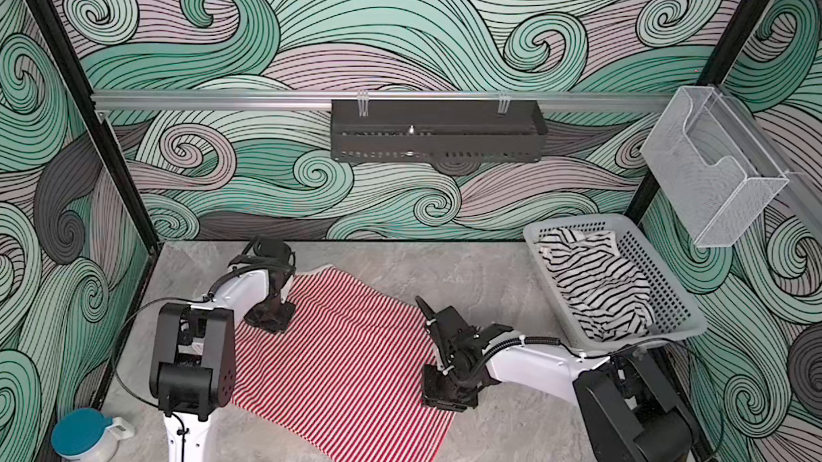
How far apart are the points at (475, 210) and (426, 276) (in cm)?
20.8
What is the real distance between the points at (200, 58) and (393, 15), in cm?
36.7
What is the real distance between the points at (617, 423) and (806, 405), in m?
0.498
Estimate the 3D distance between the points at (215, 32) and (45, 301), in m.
0.571
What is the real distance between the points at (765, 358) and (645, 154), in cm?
43.8
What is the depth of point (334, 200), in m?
1.184
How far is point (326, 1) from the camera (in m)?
0.845
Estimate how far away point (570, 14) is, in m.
0.861
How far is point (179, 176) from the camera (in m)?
1.136
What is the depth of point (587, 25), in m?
0.874
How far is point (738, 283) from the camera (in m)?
0.891
